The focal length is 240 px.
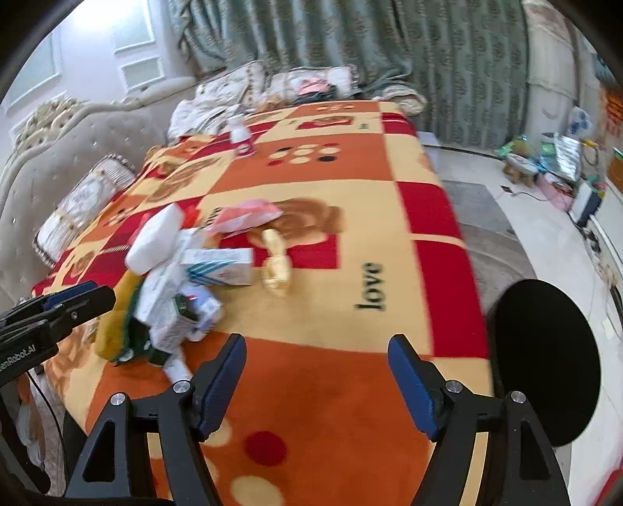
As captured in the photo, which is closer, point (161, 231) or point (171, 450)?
point (171, 450)

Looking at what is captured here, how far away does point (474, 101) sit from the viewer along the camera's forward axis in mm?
1222

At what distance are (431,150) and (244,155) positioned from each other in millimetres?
1171

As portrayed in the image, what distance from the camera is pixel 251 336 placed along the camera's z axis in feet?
0.657

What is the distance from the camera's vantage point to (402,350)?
0.321ft

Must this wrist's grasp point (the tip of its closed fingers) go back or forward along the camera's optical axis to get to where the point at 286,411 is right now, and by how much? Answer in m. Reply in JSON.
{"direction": "forward", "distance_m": 0.026}

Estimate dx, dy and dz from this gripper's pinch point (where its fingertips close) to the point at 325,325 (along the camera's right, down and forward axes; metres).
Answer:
(0.009, 0.004, 0.068)

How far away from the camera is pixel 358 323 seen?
193mm

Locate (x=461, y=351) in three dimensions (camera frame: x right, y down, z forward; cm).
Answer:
(11.8, 6.0, 16.0)

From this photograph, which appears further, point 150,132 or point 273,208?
point 150,132

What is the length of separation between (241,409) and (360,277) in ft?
0.511

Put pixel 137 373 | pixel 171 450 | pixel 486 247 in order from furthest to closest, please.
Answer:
1. pixel 486 247
2. pixel 137 373
3. pixel 171 450

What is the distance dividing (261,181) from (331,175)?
12.1 cm

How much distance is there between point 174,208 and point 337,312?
224 millimetres

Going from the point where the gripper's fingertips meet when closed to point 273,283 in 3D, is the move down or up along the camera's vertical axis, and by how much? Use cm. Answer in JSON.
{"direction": "up", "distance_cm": 3.0}

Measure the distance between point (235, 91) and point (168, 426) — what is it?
199.9cm

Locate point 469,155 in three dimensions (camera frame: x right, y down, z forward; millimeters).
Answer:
(1246, -974, 1444)

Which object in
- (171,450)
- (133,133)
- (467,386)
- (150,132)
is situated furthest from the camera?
(150,132)

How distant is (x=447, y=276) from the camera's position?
0.207 m

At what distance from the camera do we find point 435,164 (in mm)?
1203

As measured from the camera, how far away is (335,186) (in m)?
0.337

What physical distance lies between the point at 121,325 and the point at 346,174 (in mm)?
367

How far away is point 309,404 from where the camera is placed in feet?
0.513

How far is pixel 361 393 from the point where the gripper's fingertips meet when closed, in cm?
6.4

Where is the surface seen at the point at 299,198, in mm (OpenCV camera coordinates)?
(-20, -111, 329)

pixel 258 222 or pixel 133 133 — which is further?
pixel 133 133

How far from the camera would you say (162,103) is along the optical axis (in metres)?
1.185
